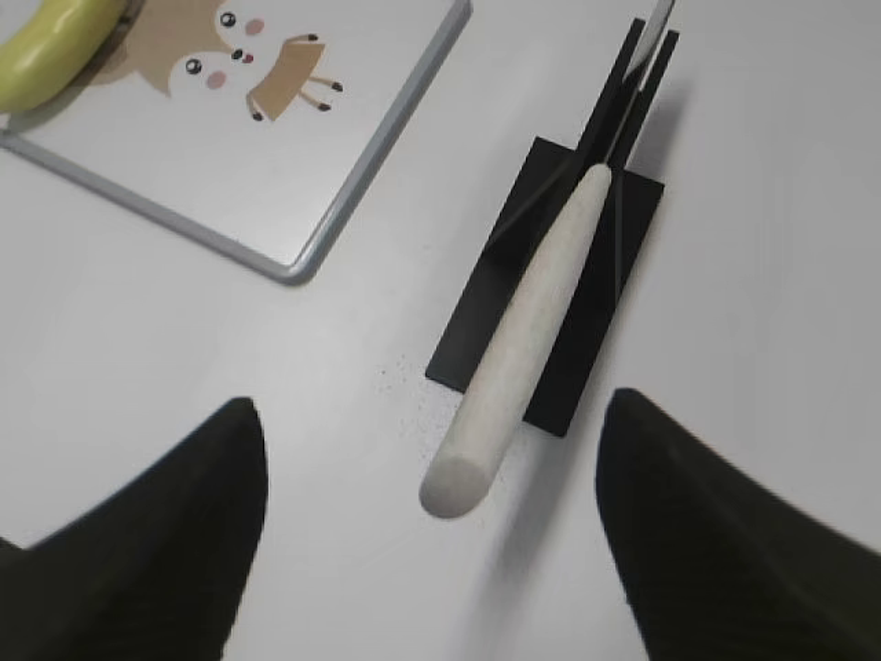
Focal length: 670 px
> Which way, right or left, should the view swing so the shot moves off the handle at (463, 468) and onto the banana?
left
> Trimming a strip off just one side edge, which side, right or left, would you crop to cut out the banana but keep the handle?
left
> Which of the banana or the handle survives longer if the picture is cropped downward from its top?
the handle
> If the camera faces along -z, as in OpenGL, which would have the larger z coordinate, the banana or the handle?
the handle
